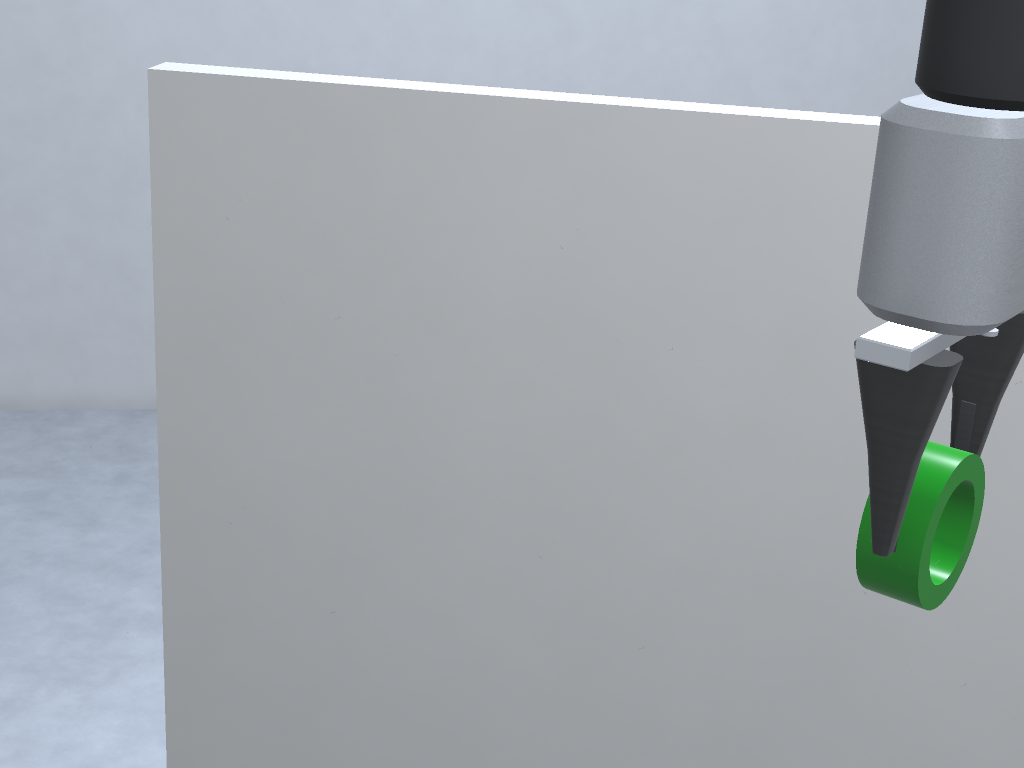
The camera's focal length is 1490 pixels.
Between the spot at (985, 69) and the spot at (845, 84), which is further from where the shot was taken?
spot at (845, 84)
what depth is the spot at (664, 314) at
Answer in meters. Just the number.
0.573
how far away is the spot at (953, 78) from the camera in this shot
Answer in meters. Just the number.
0.380
Is the separation between the spot at (971, 508) and the camera under 0.9 metres? (yes/no)
Yes.
